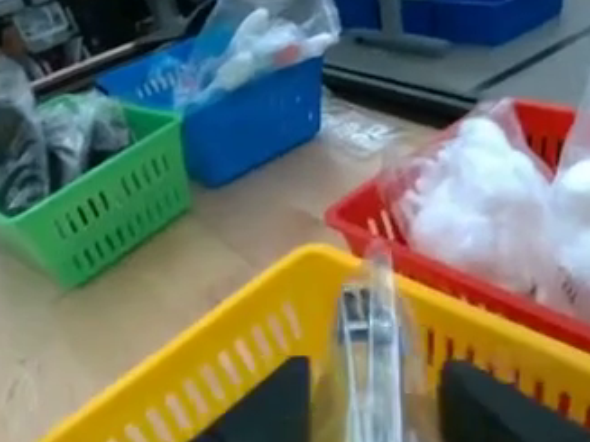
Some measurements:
[INFO] lateral and vertical end effector move to the wrapped silver tube at (370, 401): 0.0 in left, then 0.1 in down
